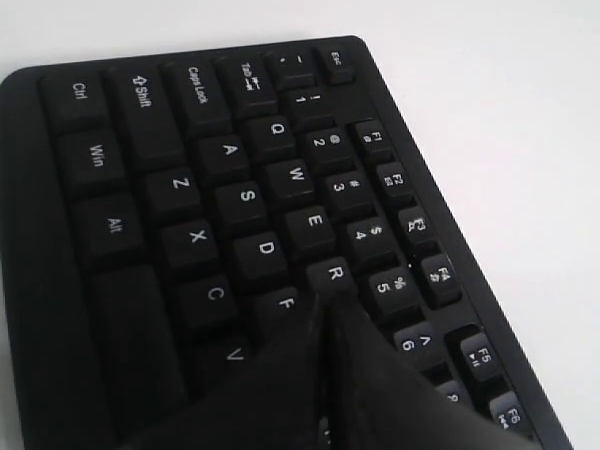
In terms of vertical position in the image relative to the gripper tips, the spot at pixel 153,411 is further down.
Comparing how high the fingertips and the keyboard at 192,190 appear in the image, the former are lower.
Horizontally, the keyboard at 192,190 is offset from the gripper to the left.
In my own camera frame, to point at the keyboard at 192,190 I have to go up.
